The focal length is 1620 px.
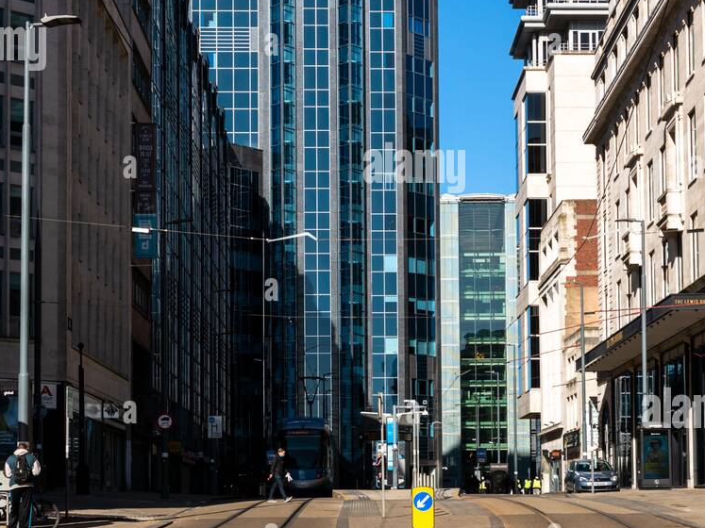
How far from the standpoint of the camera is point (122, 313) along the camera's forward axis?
3035 inches

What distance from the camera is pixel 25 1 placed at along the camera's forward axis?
61.1 m

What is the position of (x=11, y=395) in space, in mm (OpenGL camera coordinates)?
(-12294, -4745, -59195)

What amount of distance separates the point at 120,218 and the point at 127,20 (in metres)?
9.80

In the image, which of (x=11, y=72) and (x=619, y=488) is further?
(x=619, y=488)

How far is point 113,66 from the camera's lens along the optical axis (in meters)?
76.1

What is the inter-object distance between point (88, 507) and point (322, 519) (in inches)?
416

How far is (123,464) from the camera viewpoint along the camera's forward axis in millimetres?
75607

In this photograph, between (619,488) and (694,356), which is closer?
(694,356)

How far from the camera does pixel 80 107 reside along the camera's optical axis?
66426 mm

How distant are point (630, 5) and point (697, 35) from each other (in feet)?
50.2

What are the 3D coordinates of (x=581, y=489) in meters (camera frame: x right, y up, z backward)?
(9.89, -9.74, -69.83)

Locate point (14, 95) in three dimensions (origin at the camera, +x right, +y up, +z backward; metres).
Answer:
(-12.60, 6.29, -60.79)

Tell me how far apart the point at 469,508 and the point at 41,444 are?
22.0 metres

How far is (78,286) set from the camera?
65277mm

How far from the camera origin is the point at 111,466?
236 feet

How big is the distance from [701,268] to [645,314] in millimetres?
2994

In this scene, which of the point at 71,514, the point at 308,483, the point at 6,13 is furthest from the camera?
the point at 308,483

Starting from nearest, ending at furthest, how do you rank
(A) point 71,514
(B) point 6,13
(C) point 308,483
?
(A) point 71,514 < (B) point 6,13 < (C) point 308,483

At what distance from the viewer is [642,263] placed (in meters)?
68.7

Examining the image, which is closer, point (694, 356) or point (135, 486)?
point (694, 356)

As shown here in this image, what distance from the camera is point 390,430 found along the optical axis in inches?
1641

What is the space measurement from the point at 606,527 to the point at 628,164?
50.2 metres
